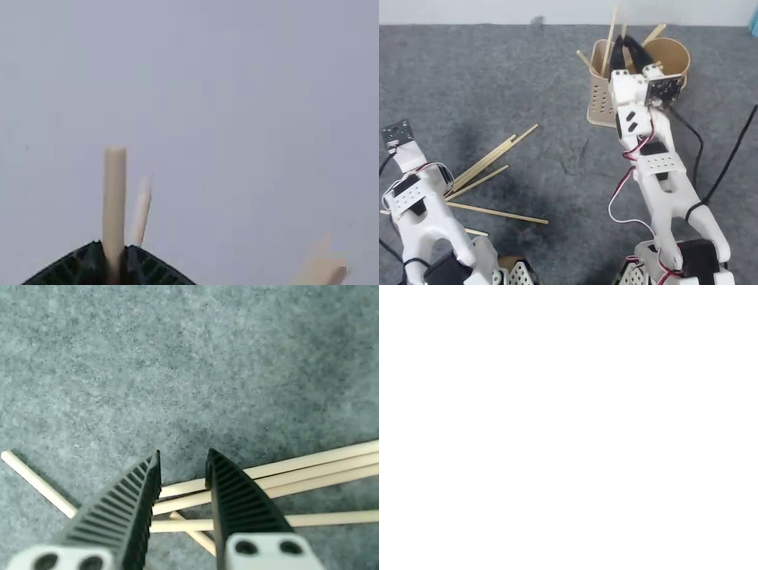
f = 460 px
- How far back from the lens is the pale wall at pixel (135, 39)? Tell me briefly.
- Looks like 33.5 centimeters.
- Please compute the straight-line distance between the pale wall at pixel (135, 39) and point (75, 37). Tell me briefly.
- Straight line: 4.6 centimeters.
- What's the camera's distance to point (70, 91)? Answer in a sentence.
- It's roughly 34.7 centimeters from the lens.
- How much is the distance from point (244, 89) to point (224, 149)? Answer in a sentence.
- My estimate is 4.6 centimeters.
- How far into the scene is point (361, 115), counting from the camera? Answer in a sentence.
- Point (361, 115) sits about 33.2 centimeters away.
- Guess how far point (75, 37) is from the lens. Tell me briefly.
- Maybe 33.9 centimeters.
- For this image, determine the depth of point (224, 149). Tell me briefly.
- 34.6 centimeters or so.
